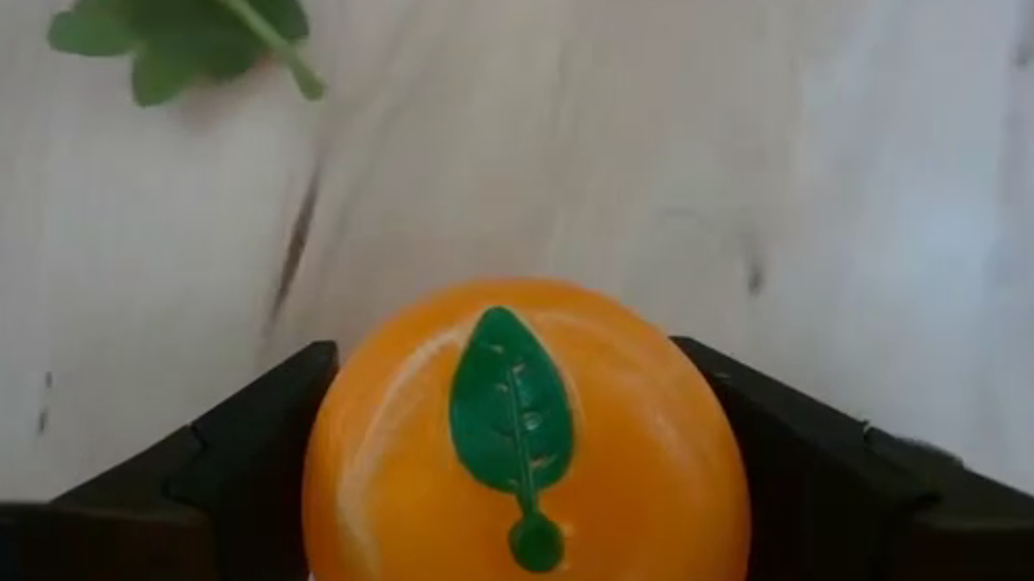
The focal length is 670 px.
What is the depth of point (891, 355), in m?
0.134
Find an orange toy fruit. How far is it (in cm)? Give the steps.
Pixel: (528, 486)
Edges: (310, 449), (736, 449)
Size in the image = 736 - 310 = 426 px
Physical size ≈ 4.6 cm
Depth = focal length × physical size / size in the image = 670 × 4.6 / 426 = 7.2 cm
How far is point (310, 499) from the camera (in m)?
0.074
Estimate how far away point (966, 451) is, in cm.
13.5
